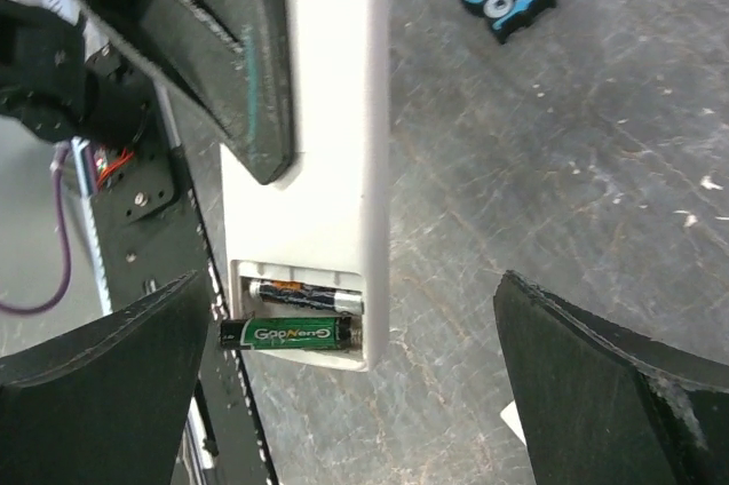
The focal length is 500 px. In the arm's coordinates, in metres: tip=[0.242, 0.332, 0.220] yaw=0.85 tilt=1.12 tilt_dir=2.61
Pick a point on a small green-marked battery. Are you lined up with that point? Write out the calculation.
Small green-marked battery: at (279, 333)
Spot straight below the gripper: (351, 279)
Offset right in the picture: about -0.024 m
Offset up in the picture: about -0.016 m
Picture right, in the arm's axes = (cos(yaw), sin(yaw)) = (cos(0.85), sin(0.85)) = (0.660, 0.751)
Picture up, in the arm's axes = (-sin(yaw), cos(yaw)) = (-0.751, 0.660)
Move = offset right * picture right + offset up * picture up = -0.024 * (0.660, 0.751) + (-0.016) * (-0.751, 0.660) = (-0.004, -0.029) m
Goal = tip + move = (0.242, 0.332) + (-0.004, -0.029) = (0.238, 0.303) m
Length of the move = sqrt((-0.004)^2 + (-0.029)^2) = 0.029 m
Lined up (within 0.02 m)? 0.029 >= 0.02, so no
